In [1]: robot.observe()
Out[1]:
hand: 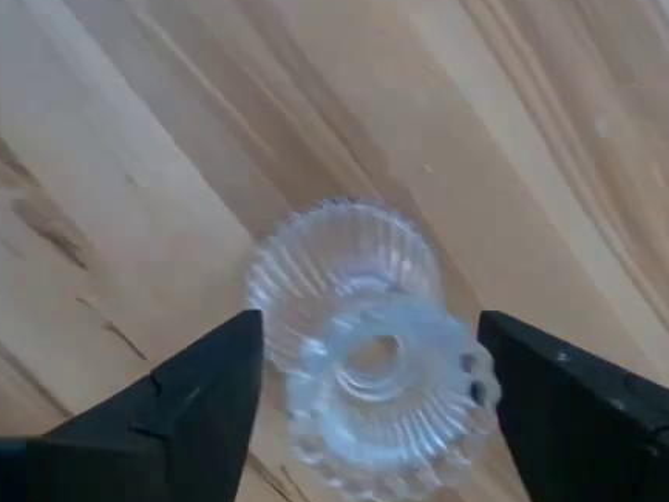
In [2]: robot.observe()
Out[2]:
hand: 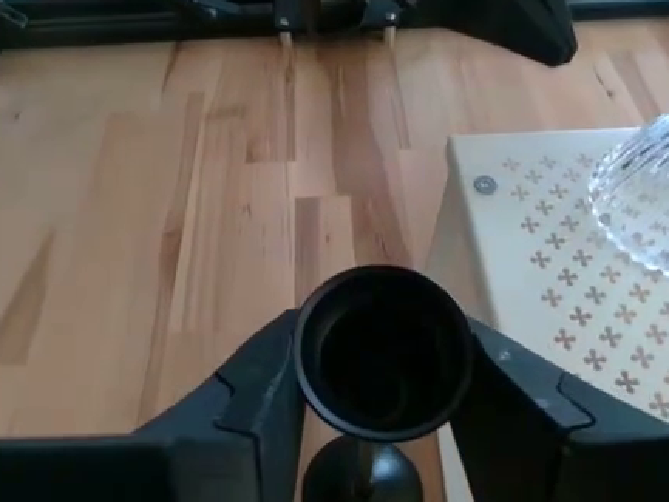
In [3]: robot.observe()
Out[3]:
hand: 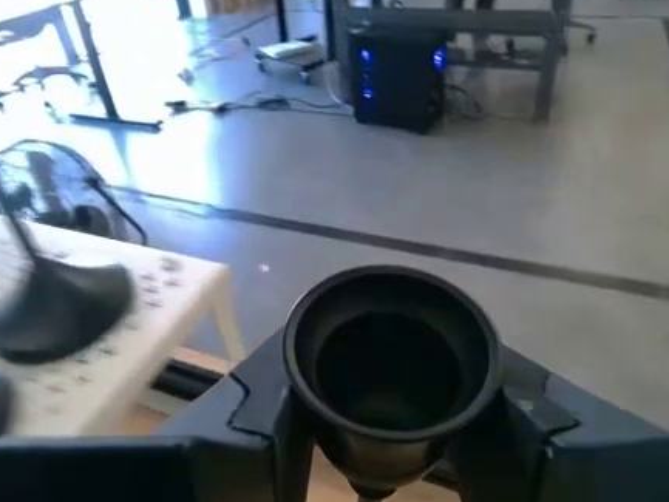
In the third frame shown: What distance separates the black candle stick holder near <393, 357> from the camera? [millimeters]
96
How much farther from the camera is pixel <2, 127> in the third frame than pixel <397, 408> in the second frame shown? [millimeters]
3089
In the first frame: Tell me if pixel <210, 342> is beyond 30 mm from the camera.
Yes
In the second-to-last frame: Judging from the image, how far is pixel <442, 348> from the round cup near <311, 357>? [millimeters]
25
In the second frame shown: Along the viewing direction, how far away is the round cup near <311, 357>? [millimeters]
92
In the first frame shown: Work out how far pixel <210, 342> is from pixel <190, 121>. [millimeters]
111
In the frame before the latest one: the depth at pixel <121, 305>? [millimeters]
359
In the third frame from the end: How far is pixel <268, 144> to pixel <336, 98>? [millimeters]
29
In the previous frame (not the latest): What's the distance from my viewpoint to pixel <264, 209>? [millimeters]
402
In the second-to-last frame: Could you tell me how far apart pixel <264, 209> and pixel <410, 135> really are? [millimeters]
148
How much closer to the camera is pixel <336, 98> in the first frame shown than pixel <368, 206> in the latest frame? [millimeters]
2036
